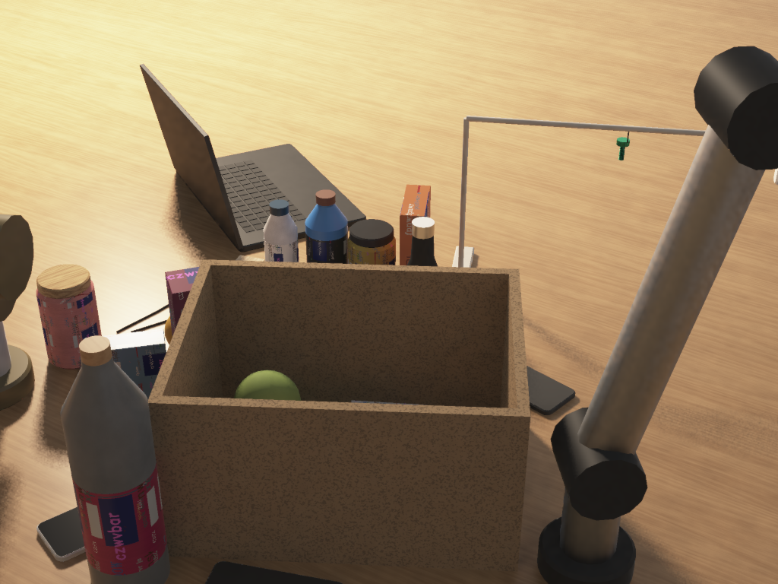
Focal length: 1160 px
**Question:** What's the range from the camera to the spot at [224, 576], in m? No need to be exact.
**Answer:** 1.3 m

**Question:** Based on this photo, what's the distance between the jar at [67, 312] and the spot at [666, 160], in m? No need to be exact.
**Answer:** 1.2 m

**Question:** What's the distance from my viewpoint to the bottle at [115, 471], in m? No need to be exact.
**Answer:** 1.2 m

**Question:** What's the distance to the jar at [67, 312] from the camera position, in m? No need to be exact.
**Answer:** 1.6 m

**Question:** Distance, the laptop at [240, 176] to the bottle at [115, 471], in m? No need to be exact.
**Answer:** 1.0 m

